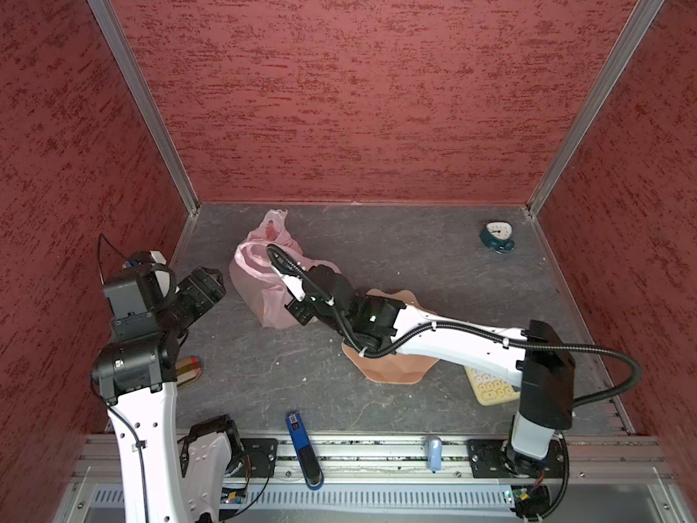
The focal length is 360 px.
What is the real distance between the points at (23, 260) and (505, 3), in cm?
108.1
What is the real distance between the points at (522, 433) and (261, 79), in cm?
96.0
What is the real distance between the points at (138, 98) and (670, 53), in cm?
125.1
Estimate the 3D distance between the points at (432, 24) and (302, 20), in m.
0.296
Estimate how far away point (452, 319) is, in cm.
51.8
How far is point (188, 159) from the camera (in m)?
1.134
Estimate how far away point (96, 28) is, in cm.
80.2
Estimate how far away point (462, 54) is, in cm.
87.2
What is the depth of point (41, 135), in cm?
65.4
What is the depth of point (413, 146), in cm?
108.7
